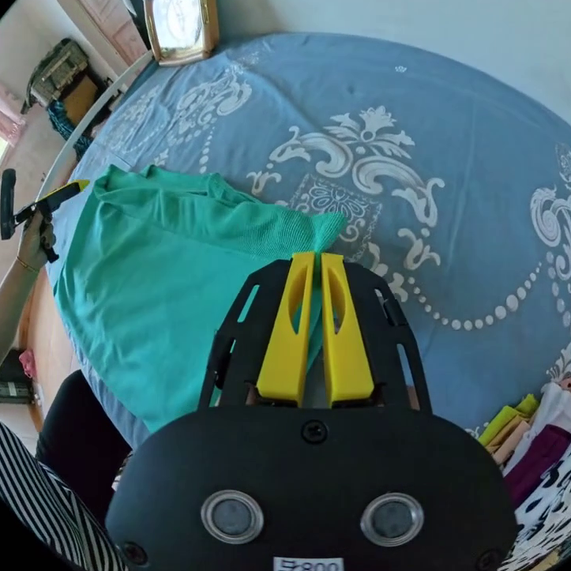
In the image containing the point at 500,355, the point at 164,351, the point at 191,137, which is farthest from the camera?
the point at 191,137

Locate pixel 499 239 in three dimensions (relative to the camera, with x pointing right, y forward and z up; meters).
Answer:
(0.267, 0.189, 0.050)

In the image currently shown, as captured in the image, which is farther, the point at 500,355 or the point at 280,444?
the point at 500,355

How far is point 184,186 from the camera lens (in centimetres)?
33.7

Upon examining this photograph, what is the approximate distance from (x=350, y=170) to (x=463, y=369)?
285 mm

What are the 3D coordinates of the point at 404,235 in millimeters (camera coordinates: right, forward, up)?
(140, 230, 57)

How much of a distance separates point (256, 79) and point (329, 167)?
1.053 feet

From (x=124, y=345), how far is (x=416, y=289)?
16.09 inches

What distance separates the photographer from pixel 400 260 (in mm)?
228

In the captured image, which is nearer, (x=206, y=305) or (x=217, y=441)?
(x=217, y=441)

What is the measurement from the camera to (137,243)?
0.335 meters

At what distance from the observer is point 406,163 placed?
0.780 feet

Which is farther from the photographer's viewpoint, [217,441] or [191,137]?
[191,137]

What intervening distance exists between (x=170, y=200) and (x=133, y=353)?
243mm

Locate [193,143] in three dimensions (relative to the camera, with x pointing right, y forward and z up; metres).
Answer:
(-0.194, 0.366, 0.274)

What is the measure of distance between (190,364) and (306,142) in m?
0.344

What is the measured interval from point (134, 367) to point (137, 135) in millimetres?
589

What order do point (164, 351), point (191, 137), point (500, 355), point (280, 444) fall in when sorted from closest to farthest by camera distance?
point (280, 444) → point (500, 355) → point (164, 351) → point (191, 137)

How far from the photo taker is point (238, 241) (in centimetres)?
27.3

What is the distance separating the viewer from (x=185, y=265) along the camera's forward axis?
0.966 feet

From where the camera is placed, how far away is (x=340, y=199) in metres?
0.261

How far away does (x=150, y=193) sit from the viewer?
34.4 centimetres

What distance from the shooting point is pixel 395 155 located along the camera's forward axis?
24.3cm
